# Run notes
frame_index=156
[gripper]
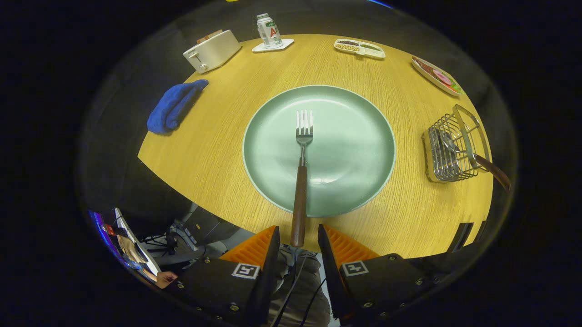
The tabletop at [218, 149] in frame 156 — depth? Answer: 245 mm
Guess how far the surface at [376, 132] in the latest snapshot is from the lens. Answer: 194 mm
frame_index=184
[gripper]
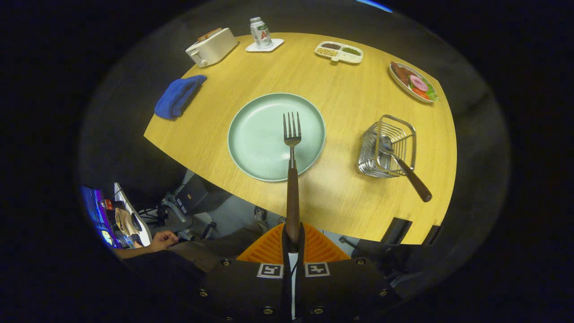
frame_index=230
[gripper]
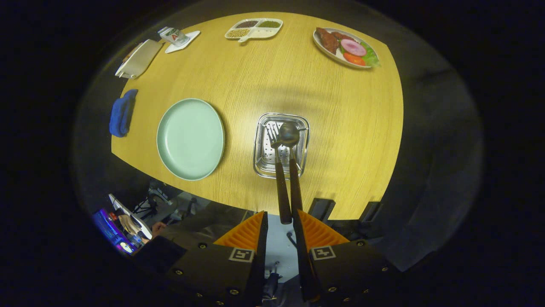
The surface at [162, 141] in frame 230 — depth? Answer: 294 mm
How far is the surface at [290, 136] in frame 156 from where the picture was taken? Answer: 223 mm
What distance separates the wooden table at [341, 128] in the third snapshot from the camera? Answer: 288 mm
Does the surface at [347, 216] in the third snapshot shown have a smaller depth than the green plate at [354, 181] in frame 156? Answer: no
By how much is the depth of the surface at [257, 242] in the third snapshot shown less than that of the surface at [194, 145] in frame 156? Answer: 179 mm
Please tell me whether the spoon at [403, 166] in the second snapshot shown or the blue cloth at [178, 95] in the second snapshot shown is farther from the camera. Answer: the blue cloth
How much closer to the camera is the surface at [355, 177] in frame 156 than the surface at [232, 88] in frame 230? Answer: 102 mm
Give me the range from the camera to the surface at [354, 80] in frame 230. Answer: 268 mm
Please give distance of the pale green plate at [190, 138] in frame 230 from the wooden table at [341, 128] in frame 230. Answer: 364 mm
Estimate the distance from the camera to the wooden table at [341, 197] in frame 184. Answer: 281 mm
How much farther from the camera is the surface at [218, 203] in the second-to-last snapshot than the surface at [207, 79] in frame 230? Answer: 834 mm
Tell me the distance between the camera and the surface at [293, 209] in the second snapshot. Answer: 136 mm
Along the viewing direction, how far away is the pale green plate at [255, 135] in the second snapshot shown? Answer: 320 mm
